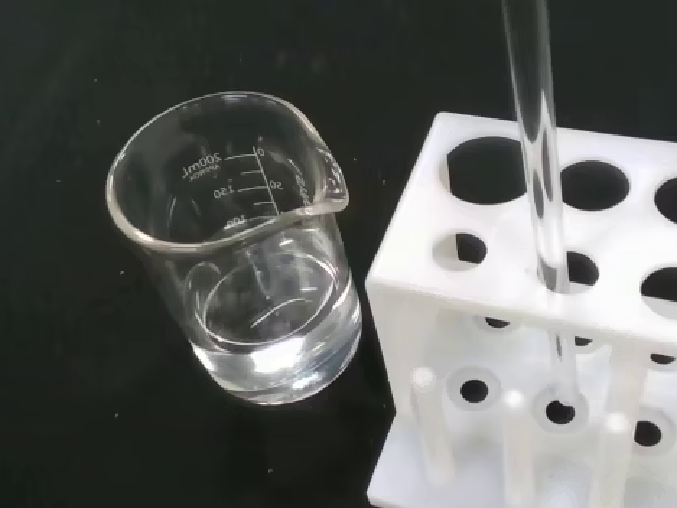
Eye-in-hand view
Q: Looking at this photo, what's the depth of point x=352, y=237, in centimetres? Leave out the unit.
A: 37.2
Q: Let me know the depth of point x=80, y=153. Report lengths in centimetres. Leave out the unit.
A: 43.4
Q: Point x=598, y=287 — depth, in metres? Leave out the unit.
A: 0.233
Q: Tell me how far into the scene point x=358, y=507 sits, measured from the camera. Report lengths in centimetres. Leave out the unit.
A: 30.0
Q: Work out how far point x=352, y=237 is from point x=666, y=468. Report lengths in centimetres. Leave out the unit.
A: 15.3
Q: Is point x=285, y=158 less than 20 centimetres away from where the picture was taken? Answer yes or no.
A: No
